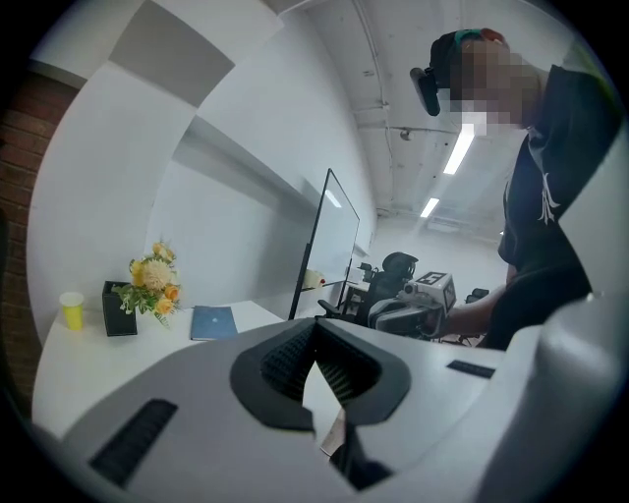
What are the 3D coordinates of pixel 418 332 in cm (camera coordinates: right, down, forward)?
(18.5, 15.0, 21.2)

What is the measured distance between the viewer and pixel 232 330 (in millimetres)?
451

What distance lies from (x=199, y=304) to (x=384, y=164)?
3619mm

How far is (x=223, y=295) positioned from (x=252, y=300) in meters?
0.261

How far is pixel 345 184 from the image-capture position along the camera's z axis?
184.9 cm

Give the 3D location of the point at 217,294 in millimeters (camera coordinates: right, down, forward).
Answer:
(-571, 267, 762)

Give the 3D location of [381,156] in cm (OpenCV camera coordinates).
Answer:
(133.0, -183.6, 250.9)

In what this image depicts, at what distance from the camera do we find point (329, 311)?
1126mm

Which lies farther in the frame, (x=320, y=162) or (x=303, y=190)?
(x=320, y=162)

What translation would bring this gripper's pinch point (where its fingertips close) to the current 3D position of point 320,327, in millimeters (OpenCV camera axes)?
(-3, 4, -10)

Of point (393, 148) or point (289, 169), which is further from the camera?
point (393, 148)

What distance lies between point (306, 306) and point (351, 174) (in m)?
1.988

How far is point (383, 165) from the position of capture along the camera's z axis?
276.8 centimetres

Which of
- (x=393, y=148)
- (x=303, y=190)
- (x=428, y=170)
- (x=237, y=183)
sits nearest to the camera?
(x=237, y=183)

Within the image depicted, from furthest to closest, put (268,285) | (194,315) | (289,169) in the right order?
(268,285)
(289,169)
(194,315)

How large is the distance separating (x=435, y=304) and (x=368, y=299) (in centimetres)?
78.4

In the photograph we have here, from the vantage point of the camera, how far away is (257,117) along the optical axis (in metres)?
0.567

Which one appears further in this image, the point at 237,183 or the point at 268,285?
the point at 268,285

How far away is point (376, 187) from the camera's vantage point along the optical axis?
3.776m

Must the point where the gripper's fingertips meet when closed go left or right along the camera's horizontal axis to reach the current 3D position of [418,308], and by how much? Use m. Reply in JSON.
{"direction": "right", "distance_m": 0.172}

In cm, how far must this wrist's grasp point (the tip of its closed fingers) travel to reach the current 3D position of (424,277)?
29.8

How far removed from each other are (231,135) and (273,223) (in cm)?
65.9

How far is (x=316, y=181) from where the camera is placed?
120.7 centimetres

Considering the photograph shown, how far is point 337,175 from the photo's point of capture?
61.81 inches

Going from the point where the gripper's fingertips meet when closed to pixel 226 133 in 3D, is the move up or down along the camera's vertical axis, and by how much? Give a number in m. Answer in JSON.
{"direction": "up", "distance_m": 0.539}

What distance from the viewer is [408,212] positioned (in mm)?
4754

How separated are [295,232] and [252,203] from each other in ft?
1.778
